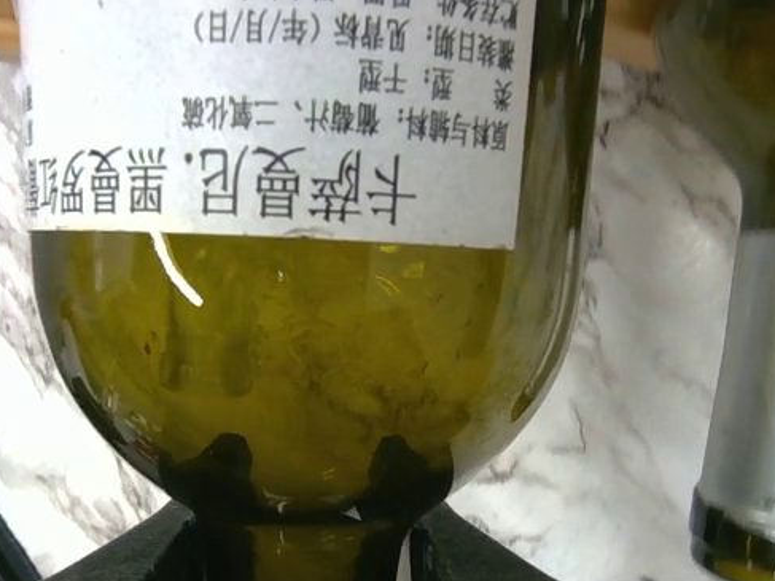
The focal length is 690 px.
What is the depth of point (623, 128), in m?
0.213
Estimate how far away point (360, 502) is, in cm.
8.3
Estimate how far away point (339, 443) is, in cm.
7.7
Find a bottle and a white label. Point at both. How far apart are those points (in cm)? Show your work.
Bottle: pixel (311, 158), depth ~ 6.7 cm
White label: pixel (241, 116), depth ~ 6.6 cm
Gap in the image plane ~ 0.8 cm
Depth gap = 6.7 - 6.6 = 0.1 cm
Total distance = sqrt(gap in the image plane**2 + depth gap**2) = sqrt(0.8**2 + 0.1**2) = 0.8 cm
